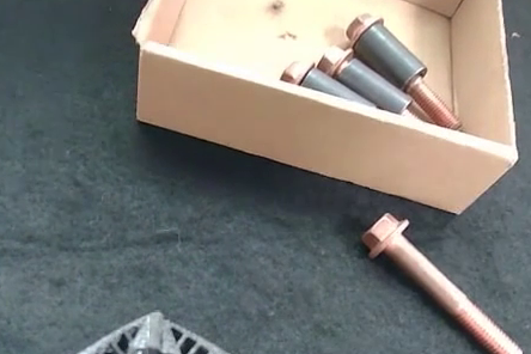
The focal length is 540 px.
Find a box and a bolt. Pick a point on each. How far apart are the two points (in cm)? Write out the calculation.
Box: pixel (312, 128), depth: about 19.6 cm
Bolt: pixel (446, 295), depth: about 20.2 cm
Gap across the image: about 7.9 cm
Depth gap = 20.2 - 19.6 = 0.6 cm
Straight-line distance = sqrt(gap across the image^2 + depth gap^2) = sqrt(7.9^2 + 0.6^2) = 7.9 cm
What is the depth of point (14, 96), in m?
0.219
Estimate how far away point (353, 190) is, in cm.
22.8
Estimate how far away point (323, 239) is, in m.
0.214
